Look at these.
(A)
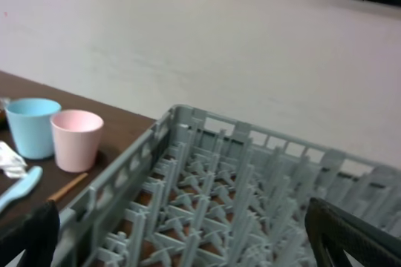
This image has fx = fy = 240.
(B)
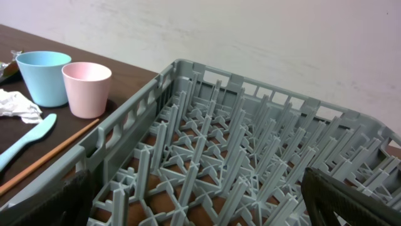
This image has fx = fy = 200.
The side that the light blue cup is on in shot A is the left.
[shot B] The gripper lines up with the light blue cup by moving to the left.
